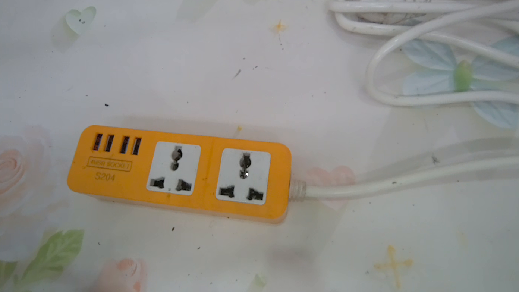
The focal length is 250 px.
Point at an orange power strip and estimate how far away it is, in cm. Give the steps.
Pixel: (198, 173)
Edge pixels: (74, 155), (289, 184)
Size in the image = √((289 − 74)² + (184 − 155)²) = 217 px
True size ≈ 15.8 cm
Distance from the camera = focal length × true size ÷ size in the image = 250 × 15.8 ÷ 217 = 18.2 cm
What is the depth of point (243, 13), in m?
0.244
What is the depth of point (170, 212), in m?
0.199
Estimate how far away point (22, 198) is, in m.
0.214
